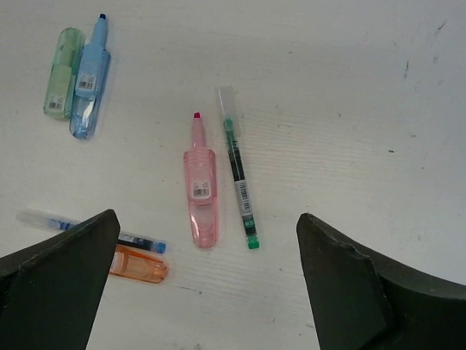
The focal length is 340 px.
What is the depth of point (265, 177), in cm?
29.1
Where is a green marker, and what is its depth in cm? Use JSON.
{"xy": [226, 101], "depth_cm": 29.7}
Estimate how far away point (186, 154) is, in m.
0.289
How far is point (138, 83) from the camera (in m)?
0.309
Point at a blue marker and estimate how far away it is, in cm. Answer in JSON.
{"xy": [93, 67], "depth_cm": 30.1}
